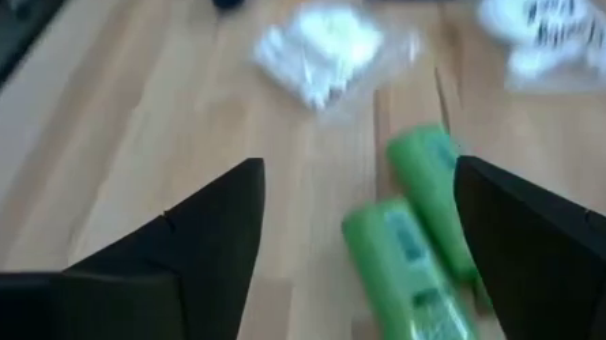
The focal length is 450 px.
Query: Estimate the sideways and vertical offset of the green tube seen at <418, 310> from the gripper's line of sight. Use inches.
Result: right 1.1 inches, then down 3.5 inches
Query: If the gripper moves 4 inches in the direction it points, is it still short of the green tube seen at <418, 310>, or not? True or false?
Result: false
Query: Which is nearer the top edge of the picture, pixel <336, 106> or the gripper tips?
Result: pixel <336, 106>
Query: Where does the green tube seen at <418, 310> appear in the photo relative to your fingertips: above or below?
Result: below
